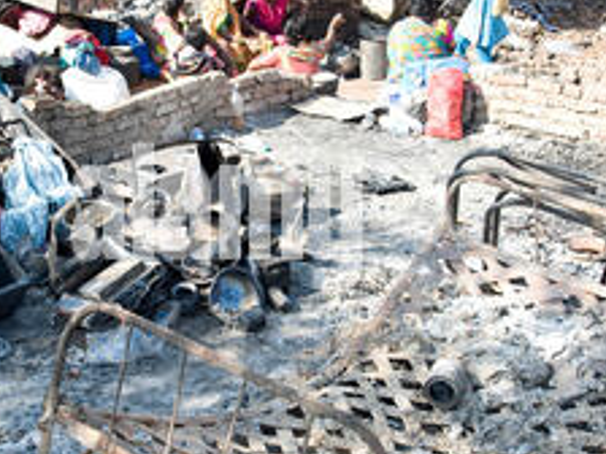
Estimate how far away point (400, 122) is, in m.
7.42
